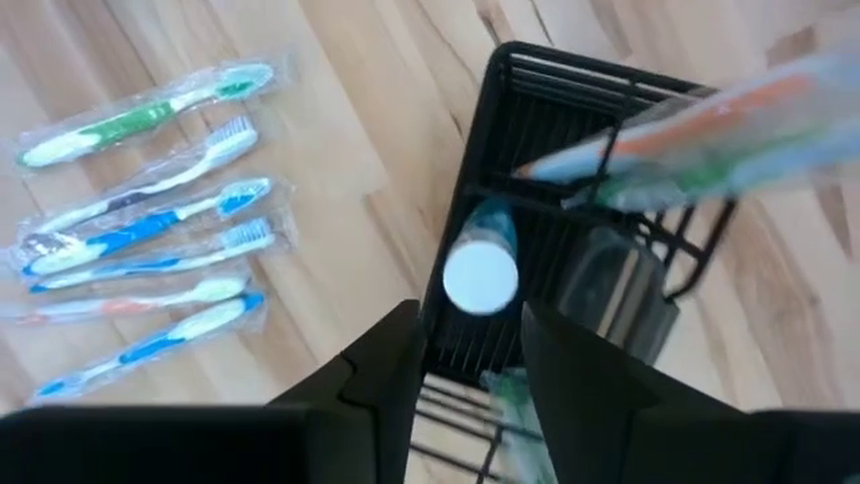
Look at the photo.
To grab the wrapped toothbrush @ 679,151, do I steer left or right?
Right.
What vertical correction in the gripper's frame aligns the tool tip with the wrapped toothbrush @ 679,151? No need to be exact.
Up by 4 centimeters.
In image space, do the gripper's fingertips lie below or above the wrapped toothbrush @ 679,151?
Below.
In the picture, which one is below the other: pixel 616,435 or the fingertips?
Pixel 616,435.
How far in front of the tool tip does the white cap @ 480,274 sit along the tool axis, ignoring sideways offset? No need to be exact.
Approximately 2 centimeters.
